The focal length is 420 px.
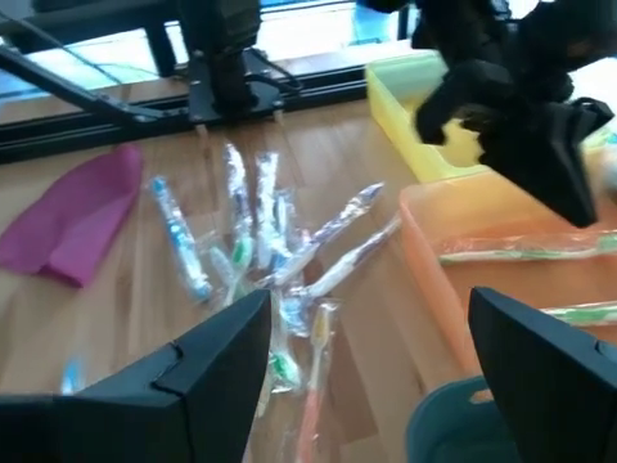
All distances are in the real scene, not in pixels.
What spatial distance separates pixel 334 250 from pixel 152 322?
17.2 cm

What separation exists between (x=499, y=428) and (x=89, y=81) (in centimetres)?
74.5

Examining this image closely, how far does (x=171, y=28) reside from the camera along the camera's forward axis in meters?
0.865

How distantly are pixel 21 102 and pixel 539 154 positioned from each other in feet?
2.363

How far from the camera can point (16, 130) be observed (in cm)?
57.5

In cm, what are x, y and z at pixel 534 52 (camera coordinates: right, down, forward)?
(14.8, -11.8, 26.1)

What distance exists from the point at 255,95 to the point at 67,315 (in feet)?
1.179

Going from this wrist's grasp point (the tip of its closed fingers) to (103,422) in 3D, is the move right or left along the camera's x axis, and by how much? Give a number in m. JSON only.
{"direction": "left", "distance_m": 0.039}

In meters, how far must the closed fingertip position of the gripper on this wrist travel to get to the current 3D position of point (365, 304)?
0.255

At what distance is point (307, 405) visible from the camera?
0.296 m

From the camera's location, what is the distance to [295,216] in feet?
1.426

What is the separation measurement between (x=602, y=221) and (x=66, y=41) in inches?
35.78

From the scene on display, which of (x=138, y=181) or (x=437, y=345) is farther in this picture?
(x=138, y=181)

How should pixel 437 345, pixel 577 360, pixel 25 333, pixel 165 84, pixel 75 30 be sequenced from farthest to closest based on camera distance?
pixel 75 30
pixel 165 84
pixel 25 333
pixel 437 345
pixel 577 360

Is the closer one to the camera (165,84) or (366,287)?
(366,287)

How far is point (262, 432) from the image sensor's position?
0.942ft

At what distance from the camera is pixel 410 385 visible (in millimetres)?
303

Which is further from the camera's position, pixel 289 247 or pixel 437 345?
pixel 289 247

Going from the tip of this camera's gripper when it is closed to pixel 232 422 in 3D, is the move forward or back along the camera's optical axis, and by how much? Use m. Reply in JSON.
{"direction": "back", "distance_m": 0.030}

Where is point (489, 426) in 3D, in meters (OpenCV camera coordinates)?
(0.113, 0.122, 0.252)

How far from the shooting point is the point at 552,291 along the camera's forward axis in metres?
0.344

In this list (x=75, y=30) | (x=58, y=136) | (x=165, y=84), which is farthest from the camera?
(x=75, y=30)

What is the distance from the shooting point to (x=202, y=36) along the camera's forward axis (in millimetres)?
493

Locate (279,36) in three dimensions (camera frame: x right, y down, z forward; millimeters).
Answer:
(-196, -1358, 2911)

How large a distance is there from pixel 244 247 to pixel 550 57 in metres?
0.287

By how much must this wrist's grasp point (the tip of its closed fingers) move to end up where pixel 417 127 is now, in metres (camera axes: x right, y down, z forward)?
(0.047, -0.081, 0.140)

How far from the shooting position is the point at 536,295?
1.128ft
